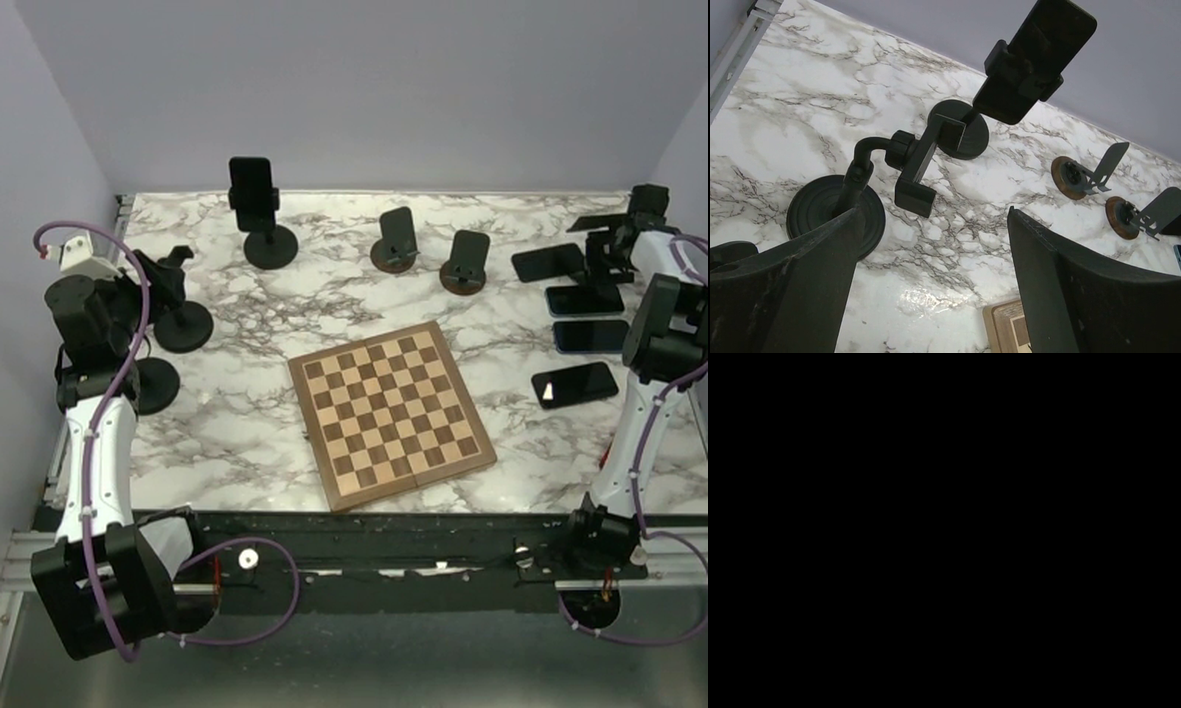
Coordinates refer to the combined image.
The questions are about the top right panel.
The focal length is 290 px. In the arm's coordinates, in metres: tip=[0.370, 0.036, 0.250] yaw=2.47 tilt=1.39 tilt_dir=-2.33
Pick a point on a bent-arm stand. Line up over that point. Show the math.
Bent-arm stand: pixel (909, 158)
Going straight down, the gripper lands at: (855, 282)
Gap right in the image ≈ -0.010 m, ignoring height (the point only appears right of the landing spot because of the viewpoint)
Gap up in the image ≈ 0.045 m
Image right, in the arm's axes = (cos(yaw), sin(yaw)) = (cos(2.47), sin(2.47)) = (-0.783, 0.622)
Image up, in the arm's axes = (-sin(yaw), cos(yaw)) = (-0.622, -0.783)
Move = gap right × image right + gap up × image up = -0.010 × (-0.783, 0.622) + 0.045 × (-0.622, -0.783) = (-0.020, -0.041) m
Goal = tip + move = (0.370, 0.036) + (-0.020, -0.041) = (0.350, -0.005) m
Length of the move = √((-0.020)² + (-0.041)²) = 0.046 m
Lined up already (within 0.02 m)? 0.046 ≥ 0.02, so no
